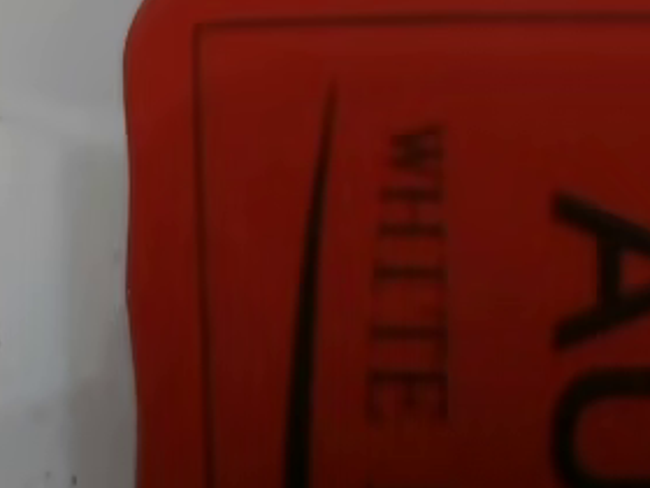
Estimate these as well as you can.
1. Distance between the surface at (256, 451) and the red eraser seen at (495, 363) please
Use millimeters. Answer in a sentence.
Measured in 3D, the distance from the surface at (256, 451) to the red eraser seen at (495, 363) is 18 mm.
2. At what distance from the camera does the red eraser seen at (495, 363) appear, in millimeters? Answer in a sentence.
The red eraser seen at (495, 363) sits 101 mm from the camera.
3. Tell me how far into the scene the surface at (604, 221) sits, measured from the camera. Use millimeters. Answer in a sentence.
By my estimate, the surface at (604, 221) is 99 mm from the camera.
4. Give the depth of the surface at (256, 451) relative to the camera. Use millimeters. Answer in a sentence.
Measured from the camera, the surface at (256, 451) is 103 mm away.
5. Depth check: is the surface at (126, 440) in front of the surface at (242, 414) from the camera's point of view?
No
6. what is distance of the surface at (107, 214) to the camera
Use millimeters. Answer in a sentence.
By my estimate, the surface at (107, 214) is 129 mm from the camera.
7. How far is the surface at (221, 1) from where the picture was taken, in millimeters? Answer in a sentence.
The surface at (221, 1) lies at roughly 101 mm from the camera.
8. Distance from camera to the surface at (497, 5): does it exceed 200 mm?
No
